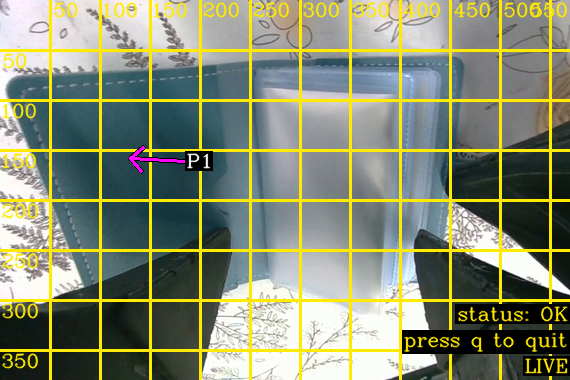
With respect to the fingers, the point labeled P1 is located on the left.
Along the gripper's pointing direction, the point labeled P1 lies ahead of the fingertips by 0.3 in.
